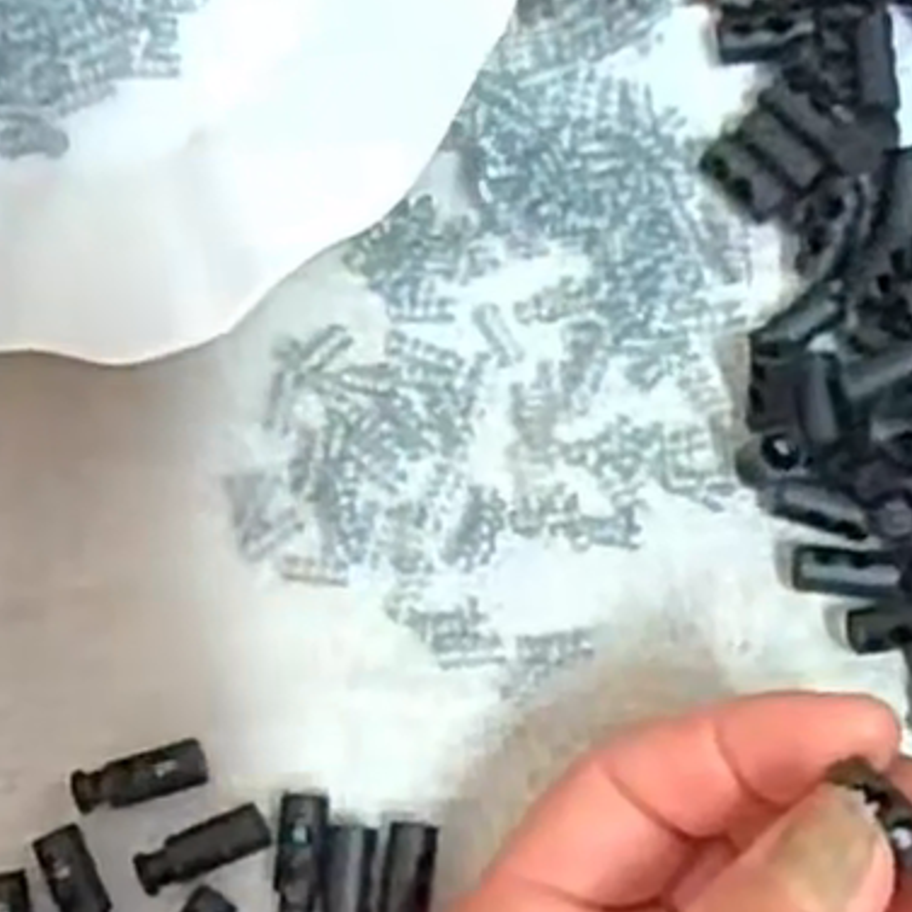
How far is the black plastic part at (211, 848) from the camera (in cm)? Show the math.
Edges: (137, 879), (267, 819)
Physical size ≈ 2.6 cm
Apparent size = √((267 - 137)² + (879 - 819)²) = 143 px
Focal length ≈ 1670 px
Distance from the camera = focal length · physical size / apparent size = 1670 · 2.6 / 143 = 30.4 cm
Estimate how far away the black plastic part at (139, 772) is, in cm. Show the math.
Edges: (71, 796), (207, 760)
Physical size ≈ 2.6 cm
Apparent size = √((207 - 71)² + (796 - 760)²) = 141 px
Distance from the camera = focal length · physical size / apparent size = 1670 · 2.6 / 141 = 30.8 cm
